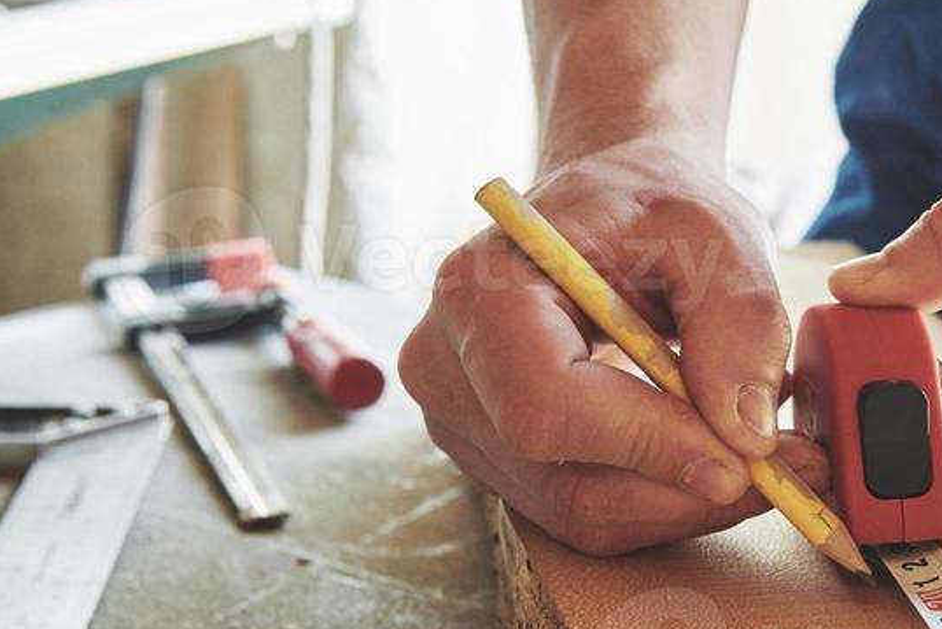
The estimated width of the yellow pencil at (655, 358) is 9 mm.
